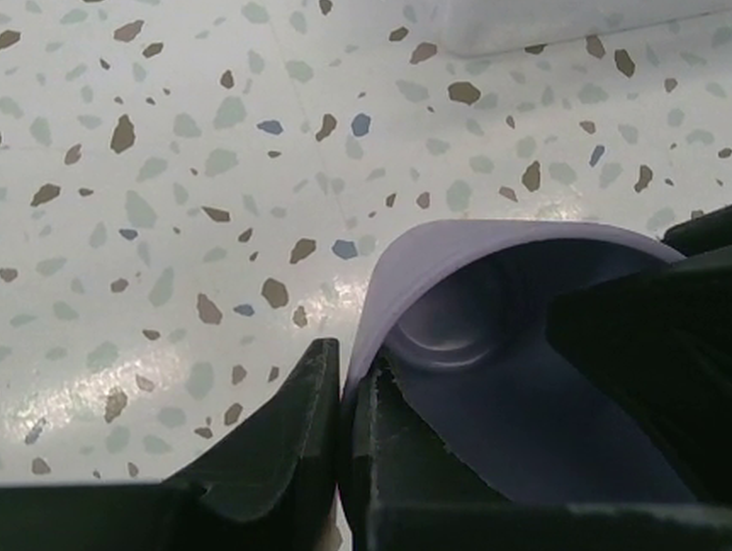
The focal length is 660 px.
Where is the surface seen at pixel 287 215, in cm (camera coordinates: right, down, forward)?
(-4.8, -3.7, 40.9)

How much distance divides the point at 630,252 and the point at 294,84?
32.3cm

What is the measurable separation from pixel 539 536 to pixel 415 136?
1.316 feet

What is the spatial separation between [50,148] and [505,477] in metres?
0.355

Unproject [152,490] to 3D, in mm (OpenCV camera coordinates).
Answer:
(-11, 11, 35)

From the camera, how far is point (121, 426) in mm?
386

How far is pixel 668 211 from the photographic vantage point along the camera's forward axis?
41.8 centimetres

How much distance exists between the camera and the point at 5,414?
1.265 feet

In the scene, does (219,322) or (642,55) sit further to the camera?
(642,55)

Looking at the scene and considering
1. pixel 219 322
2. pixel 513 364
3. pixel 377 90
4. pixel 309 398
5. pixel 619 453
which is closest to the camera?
pixel 309 398

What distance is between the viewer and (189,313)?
1.305 ft

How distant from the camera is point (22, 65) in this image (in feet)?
1.375

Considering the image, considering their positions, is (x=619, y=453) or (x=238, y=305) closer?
(x=619, y=453)

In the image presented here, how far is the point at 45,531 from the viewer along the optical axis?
33mm

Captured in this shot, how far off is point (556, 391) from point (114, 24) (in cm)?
37.4

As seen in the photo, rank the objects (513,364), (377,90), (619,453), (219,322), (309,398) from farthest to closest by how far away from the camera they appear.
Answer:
(377,90) > (219,322) > (513,364) > (619,453) > (309,398)

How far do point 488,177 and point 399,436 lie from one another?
0.344 meters

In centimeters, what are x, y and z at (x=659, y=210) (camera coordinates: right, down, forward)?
(18.9, -4.2, 41.8)

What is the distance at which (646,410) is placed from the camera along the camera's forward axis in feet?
0.418

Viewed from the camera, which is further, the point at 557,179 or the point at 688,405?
the point at 557,179

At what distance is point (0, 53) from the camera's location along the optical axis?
420 mm

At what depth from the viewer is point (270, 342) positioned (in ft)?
1.301

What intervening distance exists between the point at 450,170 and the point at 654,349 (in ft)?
1.008
